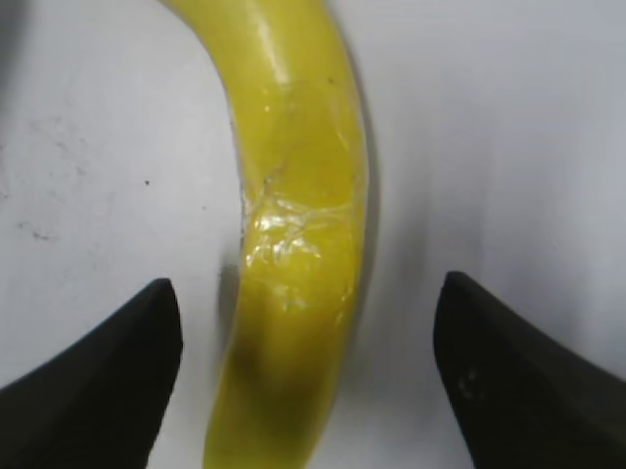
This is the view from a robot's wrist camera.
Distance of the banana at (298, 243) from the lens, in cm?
11.3 centimetres.
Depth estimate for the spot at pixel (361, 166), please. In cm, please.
11.5 centimetres.
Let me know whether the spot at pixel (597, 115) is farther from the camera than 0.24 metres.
No.
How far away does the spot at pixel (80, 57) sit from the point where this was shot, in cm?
13.7 centimetres.
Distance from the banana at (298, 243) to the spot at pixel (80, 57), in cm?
8.4 centimetres.
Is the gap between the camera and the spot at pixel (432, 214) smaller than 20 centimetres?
Yes.
